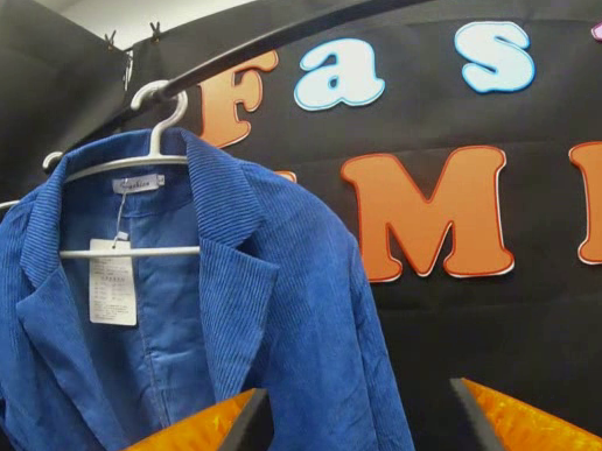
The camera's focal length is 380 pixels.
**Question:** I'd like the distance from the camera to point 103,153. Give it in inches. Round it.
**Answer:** 13 in

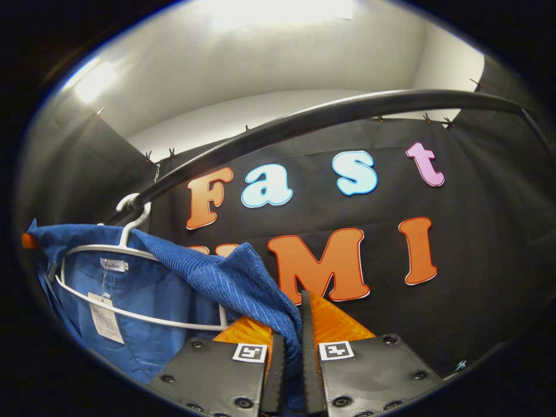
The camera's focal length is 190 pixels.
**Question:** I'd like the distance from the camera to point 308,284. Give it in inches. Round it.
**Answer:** 25 in

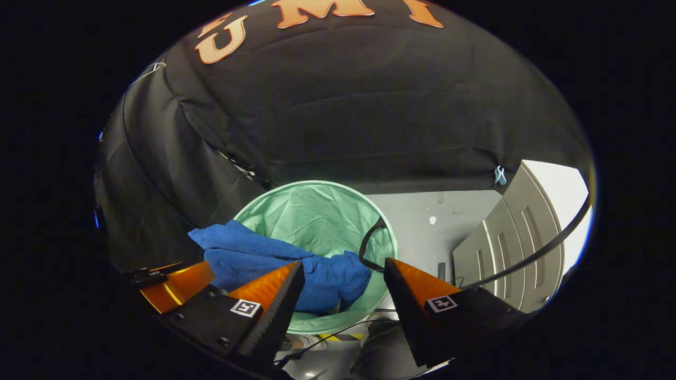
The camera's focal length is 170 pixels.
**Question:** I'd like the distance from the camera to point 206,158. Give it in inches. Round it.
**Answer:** 27 in

